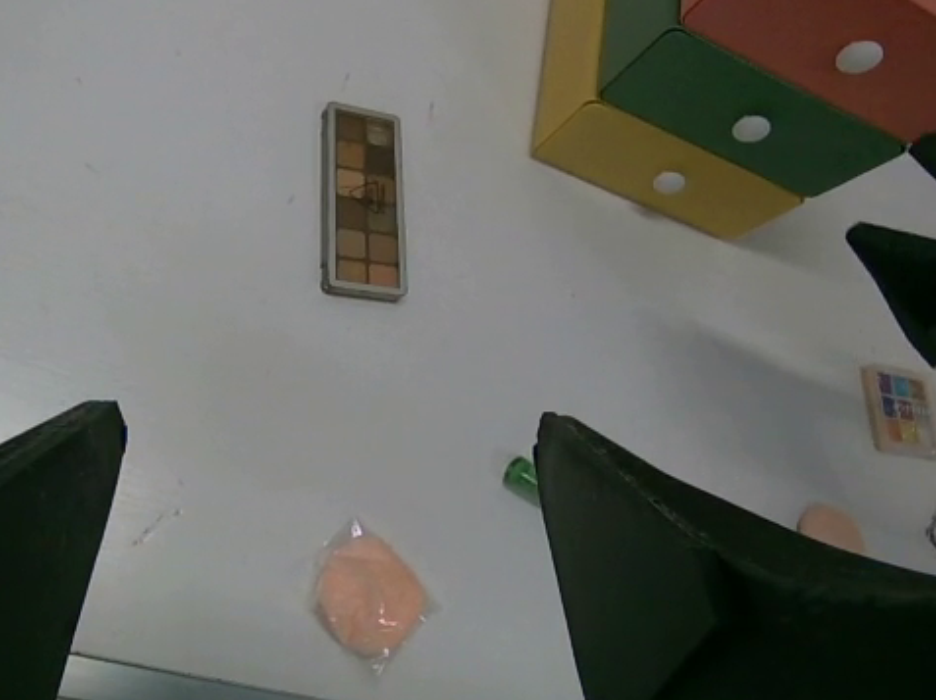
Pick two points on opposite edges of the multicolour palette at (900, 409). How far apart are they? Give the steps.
Physical size ~ 6.9 cm
Opposite edges: (895, 370), (906, 454)
Size in the image = sqrt((906 - 895)**2 + (454 - 370)**2) = 85 px
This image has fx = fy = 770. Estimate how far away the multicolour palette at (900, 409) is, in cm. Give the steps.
Distance = focal length * physical size / size in the image = 770 * 6.9 / 85 = 62.5 cm
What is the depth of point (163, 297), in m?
0.426
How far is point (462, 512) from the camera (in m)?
0.452
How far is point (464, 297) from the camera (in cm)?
49.8
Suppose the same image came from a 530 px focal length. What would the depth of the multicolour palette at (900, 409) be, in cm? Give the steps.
Distance = focal length * physical size / size in the image = 530 * 6.9 / 85 = 43.0 cm
